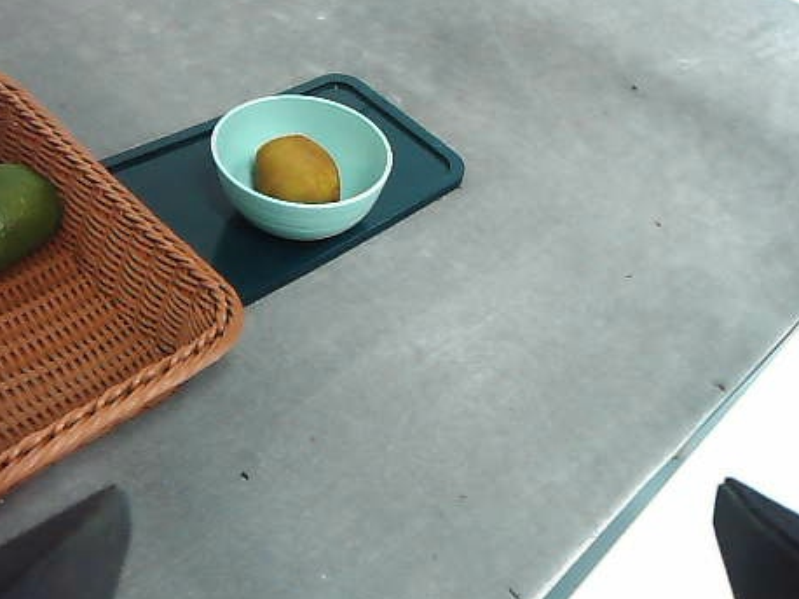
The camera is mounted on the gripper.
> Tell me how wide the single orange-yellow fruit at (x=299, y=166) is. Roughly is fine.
About 6 cm.
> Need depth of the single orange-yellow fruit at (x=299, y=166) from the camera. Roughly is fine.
53 cm.
